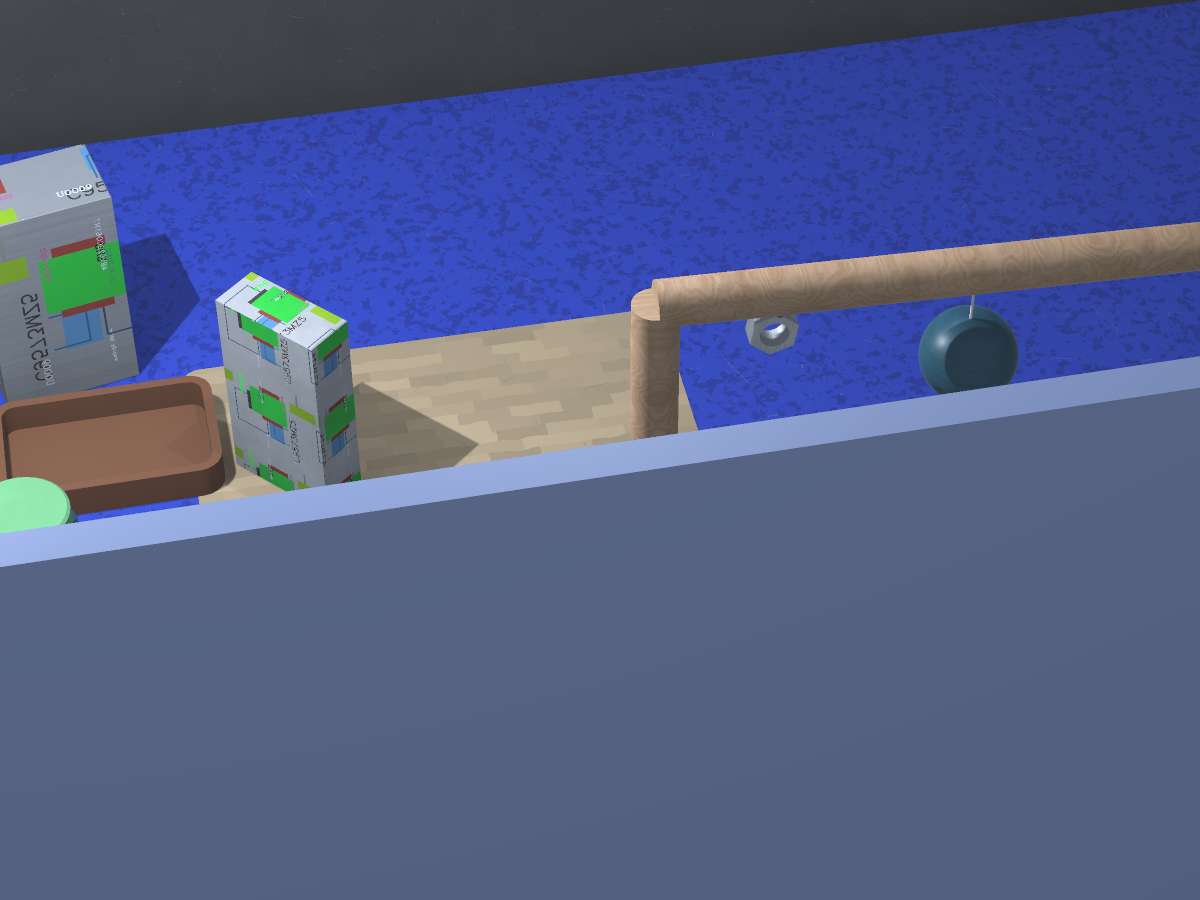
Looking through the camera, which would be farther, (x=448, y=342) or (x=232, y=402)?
(x=448, y=342)

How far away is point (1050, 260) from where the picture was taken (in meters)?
1.571

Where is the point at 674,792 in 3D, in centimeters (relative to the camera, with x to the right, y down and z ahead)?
(3.7, 17.0, 141.4)

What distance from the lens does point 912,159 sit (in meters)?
2.312

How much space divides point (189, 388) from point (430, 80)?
421 millimetres

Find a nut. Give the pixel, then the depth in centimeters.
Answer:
(772, 337), 160.0 centimeters

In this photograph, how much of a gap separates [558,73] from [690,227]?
0.757 feet

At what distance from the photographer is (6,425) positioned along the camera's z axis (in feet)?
6.800

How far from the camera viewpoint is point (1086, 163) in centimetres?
230.8

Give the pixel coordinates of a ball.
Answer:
[968, 350]

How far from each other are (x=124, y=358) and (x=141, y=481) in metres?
0.136

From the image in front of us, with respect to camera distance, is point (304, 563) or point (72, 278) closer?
point (304, 563)

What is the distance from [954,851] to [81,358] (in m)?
0.871

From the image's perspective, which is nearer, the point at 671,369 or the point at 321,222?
the point at 671,369

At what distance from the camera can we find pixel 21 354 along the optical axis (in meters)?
2.071

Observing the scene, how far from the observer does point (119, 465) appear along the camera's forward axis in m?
2.056

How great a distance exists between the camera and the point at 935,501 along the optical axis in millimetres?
1306

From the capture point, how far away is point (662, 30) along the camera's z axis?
2.392 m

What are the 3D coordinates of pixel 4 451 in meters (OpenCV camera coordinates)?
(-0.425, 0.001, 2.037)
